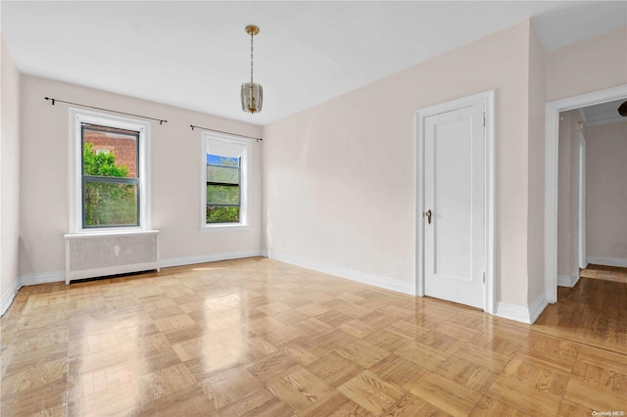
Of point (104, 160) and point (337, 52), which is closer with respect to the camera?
point (337, 52)

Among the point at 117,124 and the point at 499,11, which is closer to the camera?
the point at 499,11

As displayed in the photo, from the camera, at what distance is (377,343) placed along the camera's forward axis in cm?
226

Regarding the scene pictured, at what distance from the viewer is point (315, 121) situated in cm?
488

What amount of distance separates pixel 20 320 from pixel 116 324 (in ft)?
3.03

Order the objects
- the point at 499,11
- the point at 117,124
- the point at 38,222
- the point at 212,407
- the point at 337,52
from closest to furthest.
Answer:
the point at 212,407, the point at 499,11, the point at 337,52, the point at 38,222, the point at 117,124

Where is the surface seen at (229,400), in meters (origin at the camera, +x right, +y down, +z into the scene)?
(-0.45, 1.04, 1.58)

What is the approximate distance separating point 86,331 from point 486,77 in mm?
4366

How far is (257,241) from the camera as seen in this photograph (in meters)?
6.15

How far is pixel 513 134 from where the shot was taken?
2.74 metres

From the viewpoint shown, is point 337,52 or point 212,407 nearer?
point 212,407

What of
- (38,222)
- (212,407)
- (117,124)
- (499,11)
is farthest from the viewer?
(117,124)

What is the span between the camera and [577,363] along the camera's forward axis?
195 cm

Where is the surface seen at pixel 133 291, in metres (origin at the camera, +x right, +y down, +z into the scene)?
(-2.24, 1.03, 3.63)

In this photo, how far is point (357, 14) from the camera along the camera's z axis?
260 centimetres

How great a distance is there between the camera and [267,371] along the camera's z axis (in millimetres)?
1865

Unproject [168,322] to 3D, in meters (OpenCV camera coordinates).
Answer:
(-1.32, 1.04, 2.65)

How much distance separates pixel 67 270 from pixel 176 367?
3126 millimetres

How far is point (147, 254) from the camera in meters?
4.59

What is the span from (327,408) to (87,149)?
4991 mm

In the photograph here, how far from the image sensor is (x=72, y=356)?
6.68 feet

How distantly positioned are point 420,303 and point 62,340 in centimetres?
327

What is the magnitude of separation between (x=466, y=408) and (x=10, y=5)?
4.51 m
